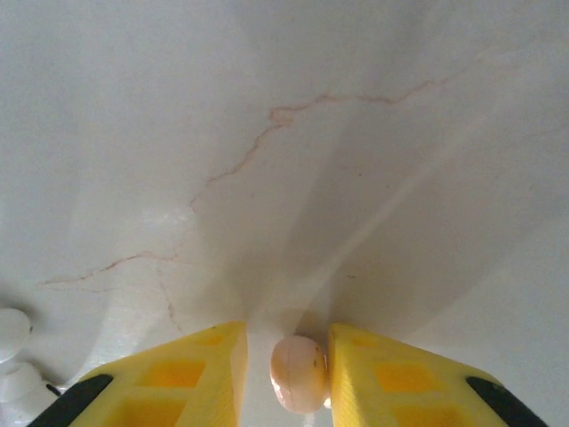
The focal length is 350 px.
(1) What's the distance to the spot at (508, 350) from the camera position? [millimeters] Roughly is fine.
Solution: 90
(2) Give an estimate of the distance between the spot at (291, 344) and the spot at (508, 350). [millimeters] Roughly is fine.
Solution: 56
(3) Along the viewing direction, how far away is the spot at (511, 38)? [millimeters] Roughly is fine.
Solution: 56
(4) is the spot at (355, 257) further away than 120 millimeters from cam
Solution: no
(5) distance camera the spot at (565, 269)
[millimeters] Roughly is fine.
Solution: 76
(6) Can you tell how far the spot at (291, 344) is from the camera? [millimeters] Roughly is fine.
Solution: 91
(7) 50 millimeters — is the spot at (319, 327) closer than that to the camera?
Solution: no
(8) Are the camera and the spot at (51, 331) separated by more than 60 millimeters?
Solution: yes
